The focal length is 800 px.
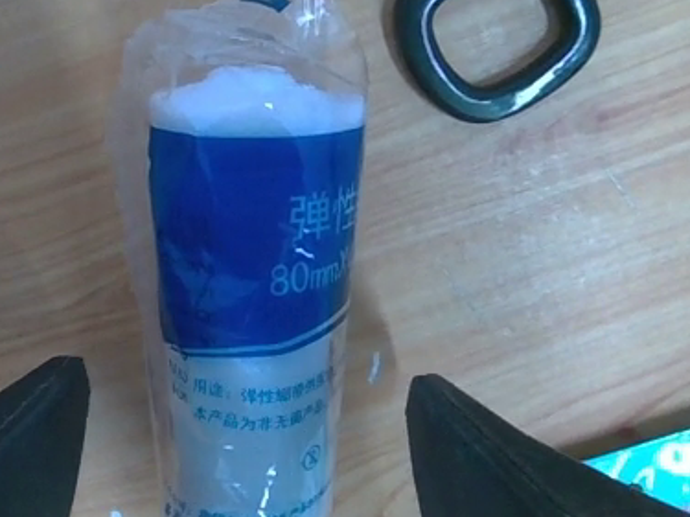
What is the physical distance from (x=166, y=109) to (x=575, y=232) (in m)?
0.084

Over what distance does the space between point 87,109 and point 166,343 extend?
4.4 cm

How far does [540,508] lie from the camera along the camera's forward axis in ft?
0.275

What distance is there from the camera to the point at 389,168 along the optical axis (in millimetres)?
148

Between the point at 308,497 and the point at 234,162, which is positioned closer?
the point at 234,162

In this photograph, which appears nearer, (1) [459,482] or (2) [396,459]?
(1) [459,482]

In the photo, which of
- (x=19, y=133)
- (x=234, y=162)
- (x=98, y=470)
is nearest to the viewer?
(x=234, y=162)

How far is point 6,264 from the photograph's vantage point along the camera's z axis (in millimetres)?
143

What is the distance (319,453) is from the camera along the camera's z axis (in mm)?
135

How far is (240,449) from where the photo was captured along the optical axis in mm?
126

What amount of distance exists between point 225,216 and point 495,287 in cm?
6.7

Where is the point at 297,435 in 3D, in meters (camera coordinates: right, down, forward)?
(-0.008, 0.029, 0.129)

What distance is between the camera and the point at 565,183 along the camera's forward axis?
0.155m

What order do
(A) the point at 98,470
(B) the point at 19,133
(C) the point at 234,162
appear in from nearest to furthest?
(C) the point at 234,162
(B) the point at 19,133
(A) the point at 98,470

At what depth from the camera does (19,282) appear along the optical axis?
0.144 meters

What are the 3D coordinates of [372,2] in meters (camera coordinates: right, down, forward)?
(0.004, -0.044, 0.138)

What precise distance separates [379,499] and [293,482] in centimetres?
4.6

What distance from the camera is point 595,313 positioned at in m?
0.165

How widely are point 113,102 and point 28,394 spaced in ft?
0.174

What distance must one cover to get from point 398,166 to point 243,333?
0.047 m

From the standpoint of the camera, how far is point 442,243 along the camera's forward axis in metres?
0.155

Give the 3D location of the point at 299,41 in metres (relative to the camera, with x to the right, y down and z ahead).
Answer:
(-0.007, -0.032, 0.119)
